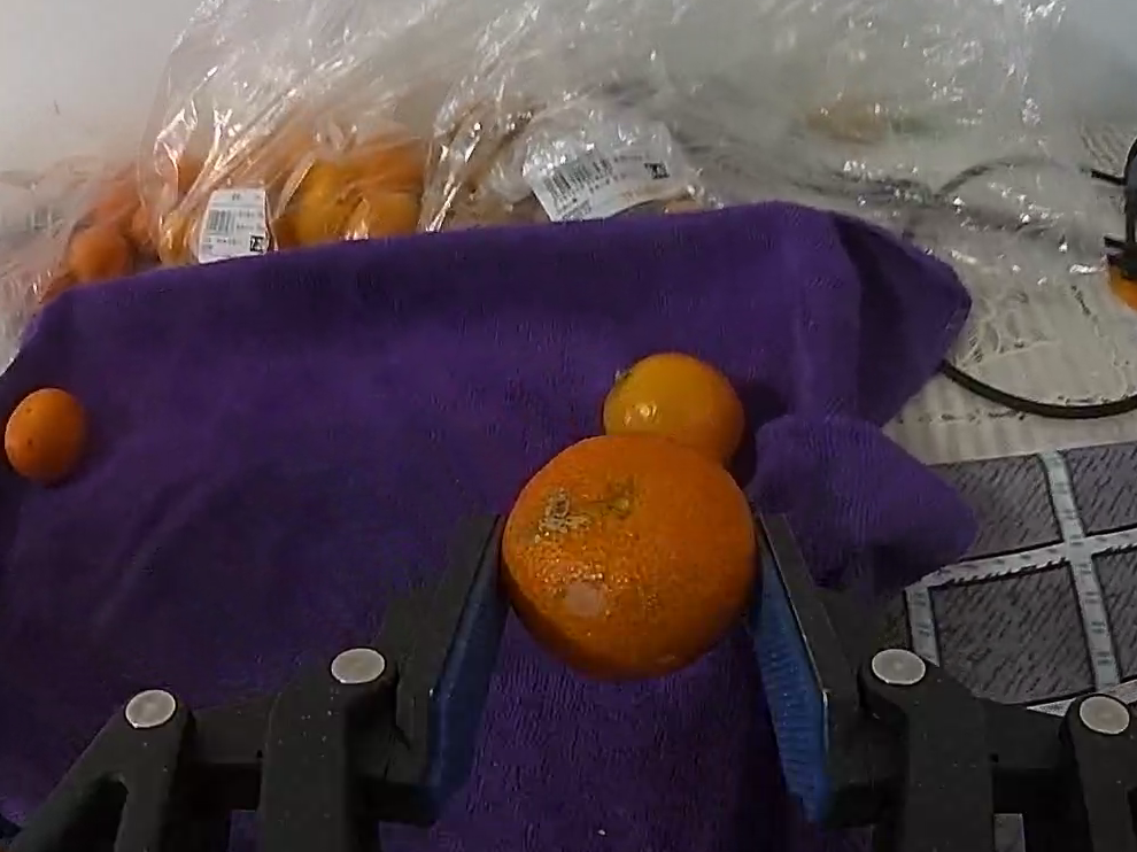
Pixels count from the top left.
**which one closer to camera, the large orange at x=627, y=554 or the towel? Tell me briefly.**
The large orange, I think.

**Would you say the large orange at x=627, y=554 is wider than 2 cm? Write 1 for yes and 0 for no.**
1

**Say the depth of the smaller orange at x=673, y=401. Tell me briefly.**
About 16.3 cm.

